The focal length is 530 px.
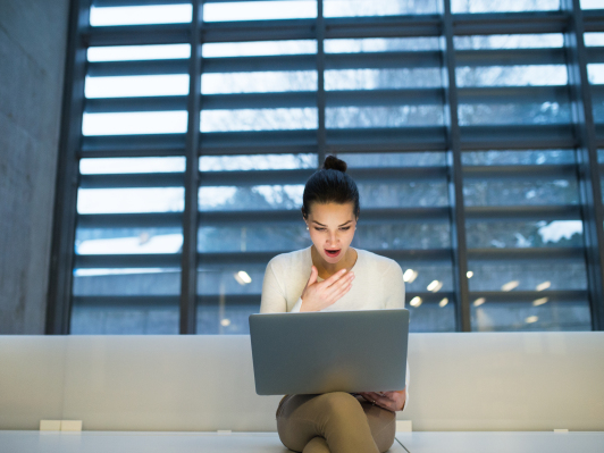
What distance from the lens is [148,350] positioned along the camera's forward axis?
2162 millimetres

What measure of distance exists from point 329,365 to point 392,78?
13.3ft

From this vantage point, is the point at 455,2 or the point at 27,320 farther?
the point at 455,2

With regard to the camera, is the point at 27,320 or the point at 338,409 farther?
the point at 27,320

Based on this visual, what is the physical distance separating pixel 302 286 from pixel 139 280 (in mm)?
3239

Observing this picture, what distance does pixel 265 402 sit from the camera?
6.82ft

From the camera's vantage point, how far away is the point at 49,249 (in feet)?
14.9

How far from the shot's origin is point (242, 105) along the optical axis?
4984mm

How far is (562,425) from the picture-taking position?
6.70ft

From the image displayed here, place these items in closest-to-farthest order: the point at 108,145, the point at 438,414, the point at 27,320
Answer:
the point at 438,414 < the point at 27,320 < the point at 108,145

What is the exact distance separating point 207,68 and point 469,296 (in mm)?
3215

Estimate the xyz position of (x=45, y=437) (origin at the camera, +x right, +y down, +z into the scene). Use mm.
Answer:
(-930, 767, 1897)

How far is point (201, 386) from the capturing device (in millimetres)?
2105

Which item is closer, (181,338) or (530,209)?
(181,338)

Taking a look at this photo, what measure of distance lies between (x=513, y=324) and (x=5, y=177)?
427 cm

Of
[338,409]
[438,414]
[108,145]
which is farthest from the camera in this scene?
[108,145]

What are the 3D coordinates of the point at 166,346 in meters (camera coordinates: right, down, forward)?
(-0.56, 0.50, 2.16)

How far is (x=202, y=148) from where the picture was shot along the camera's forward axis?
4.89m

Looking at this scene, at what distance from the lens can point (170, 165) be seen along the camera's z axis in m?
4.86

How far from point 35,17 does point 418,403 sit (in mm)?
4260

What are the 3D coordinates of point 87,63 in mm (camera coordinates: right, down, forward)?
(-2076, -1585, 5074)

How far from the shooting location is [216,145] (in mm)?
4918

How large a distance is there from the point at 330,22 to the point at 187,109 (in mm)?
1601
